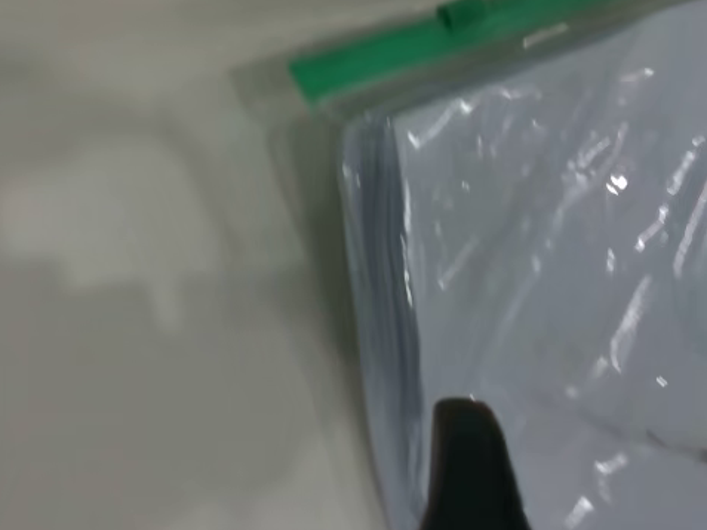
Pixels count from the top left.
> Range to point column 538, row 384?
(A) 11.2 inches
(B) 6.0 inches
(A) 11.2 inches
> Distance of point column 319, row 151 relative to point column 202, row 166?
(A) 2.7 inches
(B) 1.4 inches
(B) 1.4 inches
> What's the distance between point column 635, row 441 and point column 510, row 22?
(A) 5.6 inches
(B) 3.7 inches
(A) 5.6 inches
> closer one? point column 319, row 151 / point column 635, row 441
(A) point column 319, row 151
(B) point column 635, row 441
(A) point column 319, row 151
